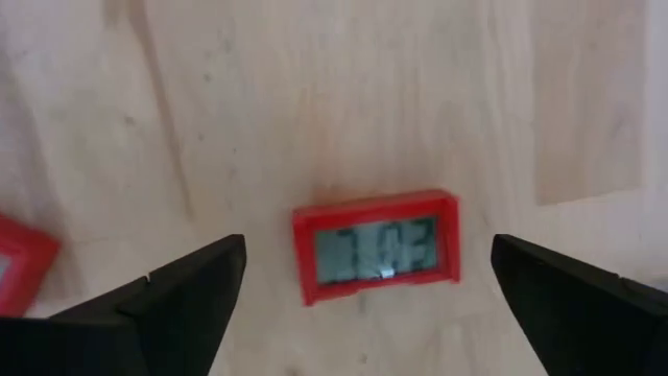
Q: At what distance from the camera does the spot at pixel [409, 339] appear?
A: 138 mm
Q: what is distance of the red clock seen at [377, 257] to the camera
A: 114 mm
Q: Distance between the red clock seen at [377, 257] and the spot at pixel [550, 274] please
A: 50 mm
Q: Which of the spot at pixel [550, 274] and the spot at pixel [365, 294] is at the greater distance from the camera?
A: the spot at pixel [365, 294]
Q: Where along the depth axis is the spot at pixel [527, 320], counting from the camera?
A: 90 mm
